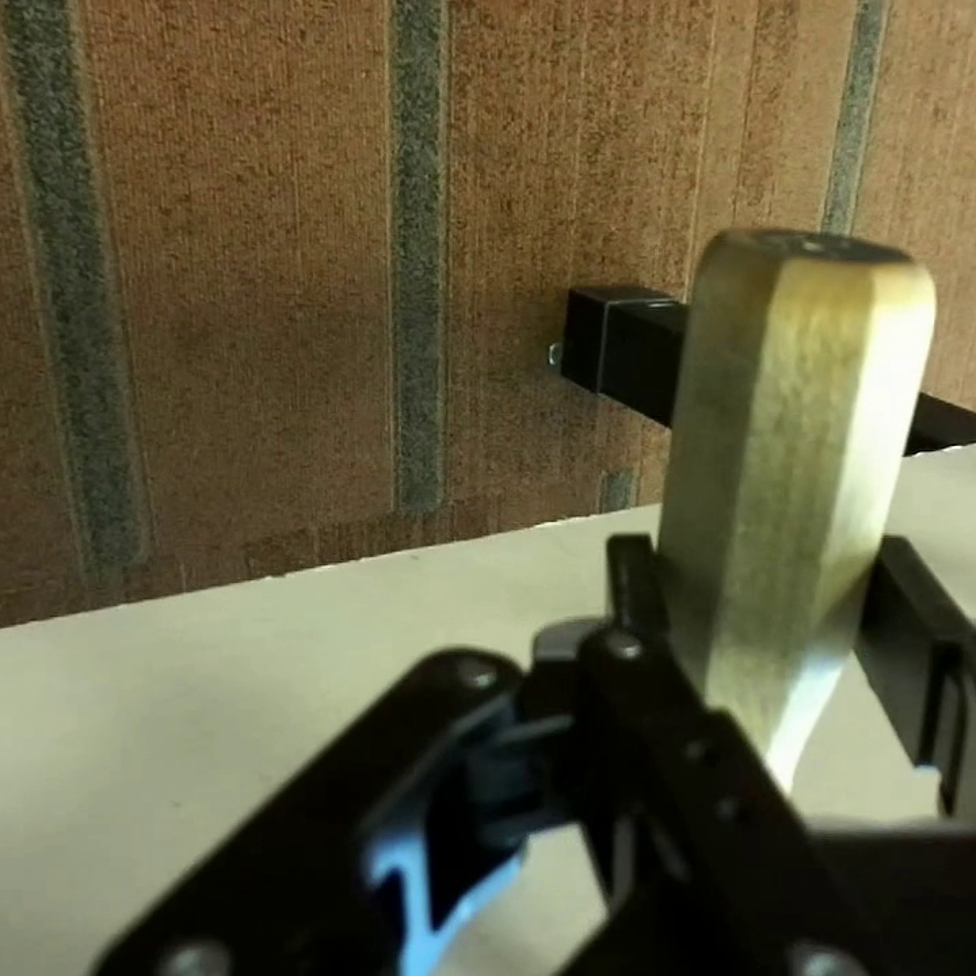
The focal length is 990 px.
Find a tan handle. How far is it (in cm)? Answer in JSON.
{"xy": [809, 327], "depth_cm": 13.6}
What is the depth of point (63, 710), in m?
0.33
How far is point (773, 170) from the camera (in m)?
1.24
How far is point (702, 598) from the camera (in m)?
0.16
